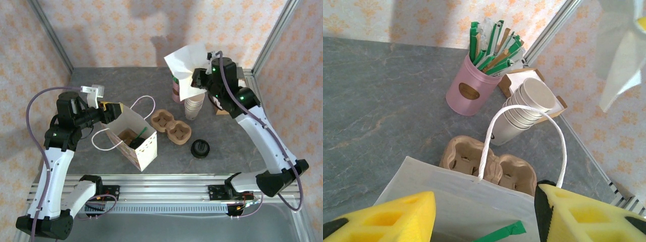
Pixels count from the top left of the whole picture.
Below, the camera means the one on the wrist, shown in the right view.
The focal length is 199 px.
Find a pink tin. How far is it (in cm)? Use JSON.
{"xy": [467, 96], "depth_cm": 50.2}
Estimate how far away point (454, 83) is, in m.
0.526
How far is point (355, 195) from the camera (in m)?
0.339
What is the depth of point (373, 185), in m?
0.360
